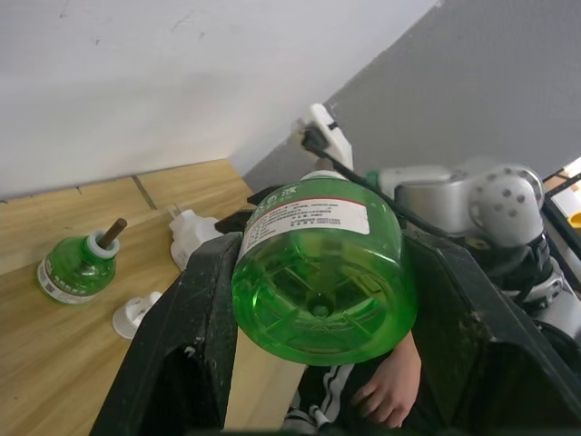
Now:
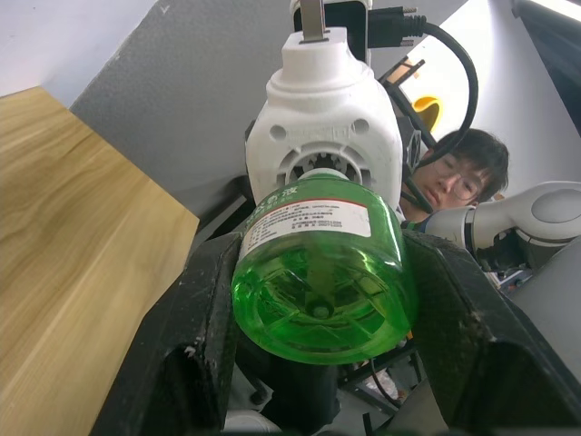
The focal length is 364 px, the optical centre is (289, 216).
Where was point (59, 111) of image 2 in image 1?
[236, 179]
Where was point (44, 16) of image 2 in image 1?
[251, 103]
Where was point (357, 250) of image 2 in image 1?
moved
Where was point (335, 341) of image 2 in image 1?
on the gripper
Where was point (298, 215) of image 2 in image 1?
moved
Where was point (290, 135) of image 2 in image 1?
moved
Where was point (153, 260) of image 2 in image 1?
hidden
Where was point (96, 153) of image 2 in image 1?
hidden
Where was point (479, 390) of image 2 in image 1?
on the gripper
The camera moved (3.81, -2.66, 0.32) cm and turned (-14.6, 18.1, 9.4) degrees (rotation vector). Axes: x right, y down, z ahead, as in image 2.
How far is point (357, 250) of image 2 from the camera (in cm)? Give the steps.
Same point in image 1: it moved, so can't triangulate
Depth ≈ 7.3 cm
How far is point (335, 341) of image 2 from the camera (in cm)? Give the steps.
Same point in image 1: it moves with the camera, so can't triangulate
Depth ≈ 9.3 cm
